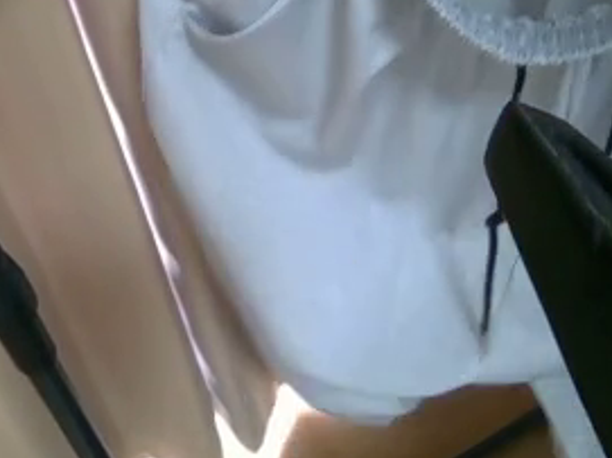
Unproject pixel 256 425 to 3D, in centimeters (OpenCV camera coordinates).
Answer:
(-7.2, 26.7, 103.9)

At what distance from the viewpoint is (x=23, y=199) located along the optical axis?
636 millimetres

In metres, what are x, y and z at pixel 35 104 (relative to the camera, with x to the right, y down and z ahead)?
(-0.222, -0.102, 0.575)

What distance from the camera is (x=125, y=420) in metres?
0.917

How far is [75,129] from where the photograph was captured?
61.3cm

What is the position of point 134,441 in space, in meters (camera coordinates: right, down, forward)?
(-0.223, 0.274, 0.954)

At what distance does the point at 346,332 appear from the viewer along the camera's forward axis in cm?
51.1

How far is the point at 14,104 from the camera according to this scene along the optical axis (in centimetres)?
56.8

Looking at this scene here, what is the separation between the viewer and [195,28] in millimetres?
398

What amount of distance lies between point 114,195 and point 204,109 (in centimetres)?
27.9

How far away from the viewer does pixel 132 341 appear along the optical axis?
0.824 meters

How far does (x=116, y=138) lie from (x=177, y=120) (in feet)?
0.702

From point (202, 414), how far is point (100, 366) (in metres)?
0.193

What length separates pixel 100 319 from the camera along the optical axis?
30.69 inches

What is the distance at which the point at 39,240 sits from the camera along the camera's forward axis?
0.672 metres

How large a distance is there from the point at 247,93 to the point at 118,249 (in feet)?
1.162

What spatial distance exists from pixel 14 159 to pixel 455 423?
81.7cm

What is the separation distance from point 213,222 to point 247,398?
1.798 feet
